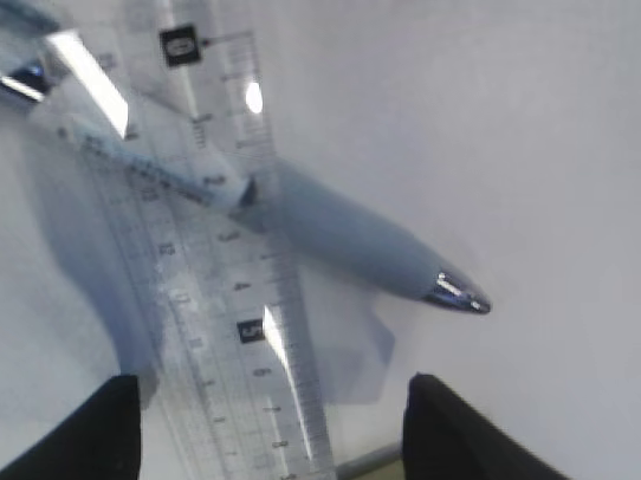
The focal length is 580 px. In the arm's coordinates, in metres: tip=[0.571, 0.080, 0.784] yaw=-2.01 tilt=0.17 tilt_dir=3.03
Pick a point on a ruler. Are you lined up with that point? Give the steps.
Ruler: pixel (213, 280)
Spot straight below the gripper: (273, 406)
Gap right in the picture ≈ -0.012 m
Gap up in the picture ≈ 0.032 m
Picture right, in the arm's axes = (cos(yaw), sin(yaw)) = (cos(-2.01), sin(-2.01)) = (-0.425, -0.905)
Picture up, in the arm's axes = (-sin(yaw), cos(yaw)) = (0.905, -0.425)
Move = gap right × picture right + gap up × picture up = -0.012 × (-0.425, -0.905) + 0.032 × (0.905, -0.425) = (0.034, -0.003) m
Goal = tip + move = (0.571, 0.080) + (0.034, -0.003) = (0.605, 0.077) m
Distance to move = √(0.034² + (-0.003)²) = 0.034 m
Lined up (within 0.02 m)? 0.034 ≥ 0.02, so no
